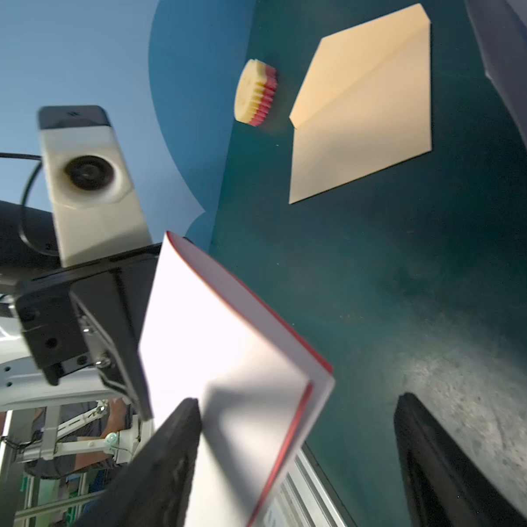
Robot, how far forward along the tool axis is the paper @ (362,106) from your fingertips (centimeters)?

28.7 cm.

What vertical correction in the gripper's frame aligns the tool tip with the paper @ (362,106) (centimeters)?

7.2 cm up.

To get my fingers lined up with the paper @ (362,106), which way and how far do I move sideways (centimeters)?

7.7 cm right.

